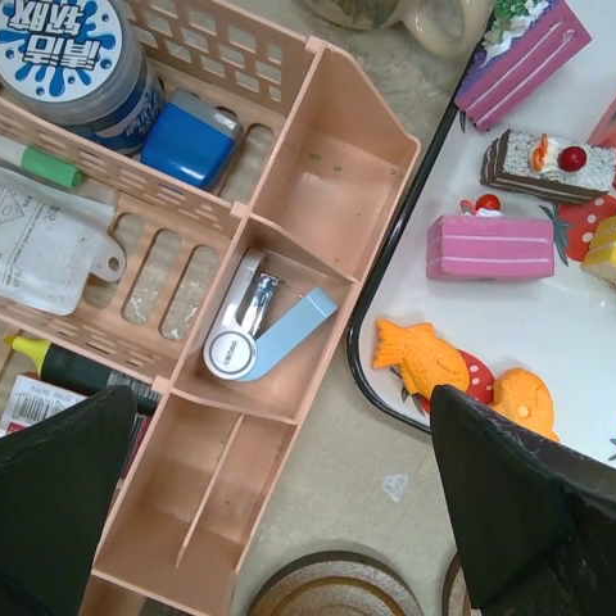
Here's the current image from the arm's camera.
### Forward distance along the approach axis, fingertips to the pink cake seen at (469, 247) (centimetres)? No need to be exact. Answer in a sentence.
In the pointing direction, the distance still to close between the jaws and the pink cake seen at (469, 247) is 13 cm.

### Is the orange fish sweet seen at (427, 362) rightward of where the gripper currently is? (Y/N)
Y.

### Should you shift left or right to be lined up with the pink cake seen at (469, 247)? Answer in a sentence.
Compared with the jaws, the pink cake seen at (469, 247) is off to the right.

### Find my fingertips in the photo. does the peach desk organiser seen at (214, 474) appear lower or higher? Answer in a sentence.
The peach desk organiser seen at (214, 474) is lower in the photo.

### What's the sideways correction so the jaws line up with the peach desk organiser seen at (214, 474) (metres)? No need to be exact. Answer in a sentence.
The lateral shift required before the jaws line up with the peach desk organiser seen at (214, 474) is 0.03 m left.

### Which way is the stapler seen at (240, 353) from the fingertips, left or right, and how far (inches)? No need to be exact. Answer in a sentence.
Measured left/right from the fingertips, the stapler seen at (240, 353) sits 1 in left.

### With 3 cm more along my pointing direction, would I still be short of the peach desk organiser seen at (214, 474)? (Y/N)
N.

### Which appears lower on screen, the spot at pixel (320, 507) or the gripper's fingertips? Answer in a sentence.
The spot at pixel (320, 507) is lower in the image.

